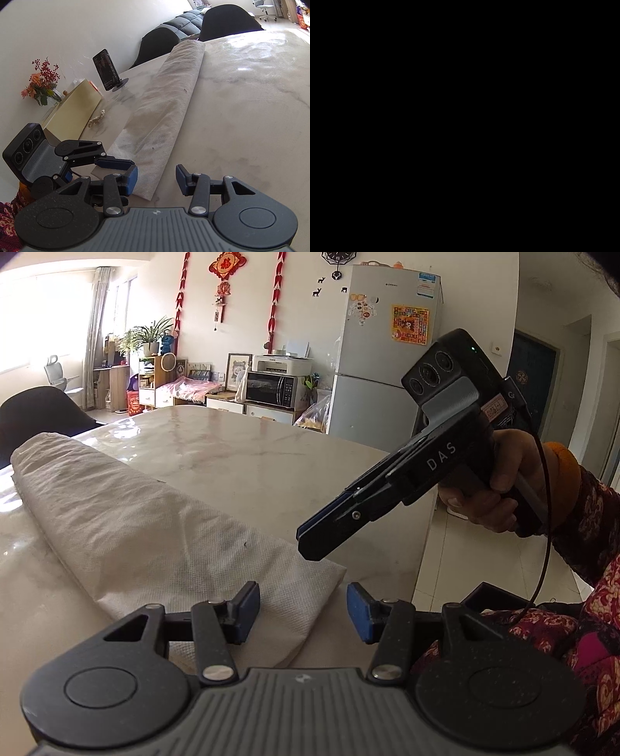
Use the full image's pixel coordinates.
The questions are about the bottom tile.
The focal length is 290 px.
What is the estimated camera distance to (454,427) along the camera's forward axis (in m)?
0.140

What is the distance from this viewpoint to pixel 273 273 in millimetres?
1892

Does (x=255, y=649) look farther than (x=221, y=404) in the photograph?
No

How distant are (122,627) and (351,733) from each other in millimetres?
79

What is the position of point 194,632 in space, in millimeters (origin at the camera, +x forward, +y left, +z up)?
(85, 35, -37)

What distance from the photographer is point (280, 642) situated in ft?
0.491

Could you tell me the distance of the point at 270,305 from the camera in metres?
2.071

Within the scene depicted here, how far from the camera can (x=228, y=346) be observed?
96.76 inches

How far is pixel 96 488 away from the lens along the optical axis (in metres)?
0.218

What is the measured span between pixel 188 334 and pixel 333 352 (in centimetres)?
180.4

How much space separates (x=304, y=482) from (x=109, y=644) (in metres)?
0.282

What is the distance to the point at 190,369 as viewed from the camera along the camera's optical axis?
9.170 ft

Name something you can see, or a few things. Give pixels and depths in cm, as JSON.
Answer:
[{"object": "marble table", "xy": [263, 453], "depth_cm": 38.7}, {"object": "white non-woven shopping bag", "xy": [127, 523], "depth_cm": 19.0}]

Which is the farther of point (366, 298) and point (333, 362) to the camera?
point (333, 362)

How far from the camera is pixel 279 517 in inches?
10.29

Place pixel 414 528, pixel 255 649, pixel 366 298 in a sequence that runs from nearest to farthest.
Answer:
1. pixel 255 649
2. pixel 414 528
3. pixel 366 298

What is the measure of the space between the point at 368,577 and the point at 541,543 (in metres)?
2.452

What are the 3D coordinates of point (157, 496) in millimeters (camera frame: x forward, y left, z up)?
(225, 124, 20)
